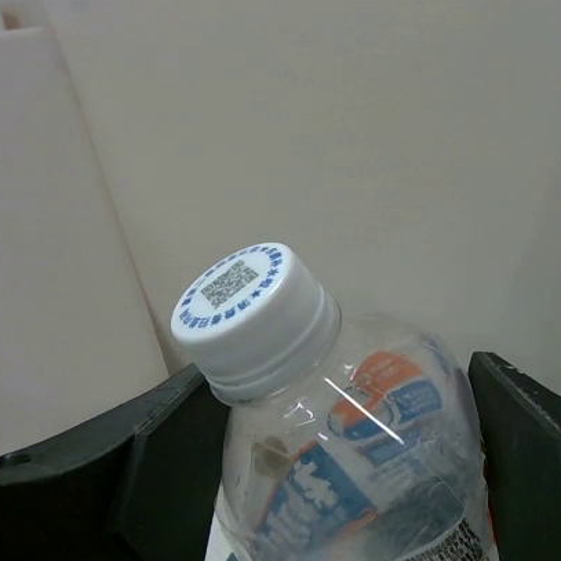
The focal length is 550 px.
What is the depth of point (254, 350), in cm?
10.4
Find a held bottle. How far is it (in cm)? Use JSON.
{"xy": [341, 480], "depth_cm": 10.3}
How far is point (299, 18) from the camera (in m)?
0.388
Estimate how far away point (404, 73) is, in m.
0.354
